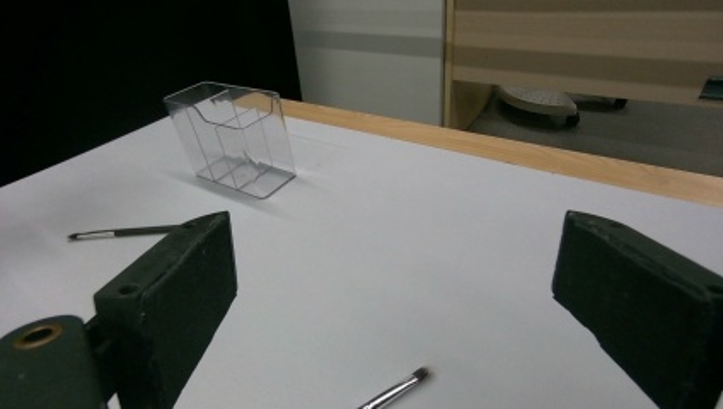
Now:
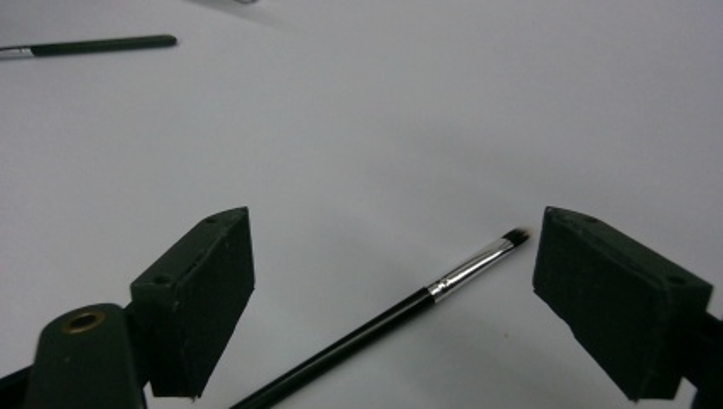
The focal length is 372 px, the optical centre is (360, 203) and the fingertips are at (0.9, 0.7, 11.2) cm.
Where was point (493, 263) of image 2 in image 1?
[404, 391]
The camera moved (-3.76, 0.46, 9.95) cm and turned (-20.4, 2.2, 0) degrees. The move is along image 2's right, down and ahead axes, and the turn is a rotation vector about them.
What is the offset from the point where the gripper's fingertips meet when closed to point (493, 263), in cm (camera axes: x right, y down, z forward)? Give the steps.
Match in image 1: (404, 391)
Lens distortion: small
With the camera's turn undone = (404, 391) rotated by (20.4, -2.2, 0) degrees = (386, 244)
Shift in x = 386 − 493 = -107 px
Pixels from centre = 386 − 360 = 26 px
Depth = (focal length × move right − pixels from centre × move ahead) ÷ shift = (372 × (-3.76) − 26 × 9.95) ÷ (-107) = (-1398.72 − 258.7) ÷ (-107) = -1657.42 ÷ (-107) = 15.5 cm
Right of the camera = (x − centre x) × depth ÷ focal length = (493 − 360) × 15.5 ÷ 372 = 5.5 cm
Down from the camera = (y − centre y) × depth ÷ focal length = (263 − 203) × 15.5 ÷ 372 = 2.5 cm
From the fingertips = (right, down, depth) − fingertips = (5.5, 2.5, 15.5) − (0.9, 0.7, 11.2) = (4.6, 1.8, 4.3) cm
Is that point where the fingertips would close? no
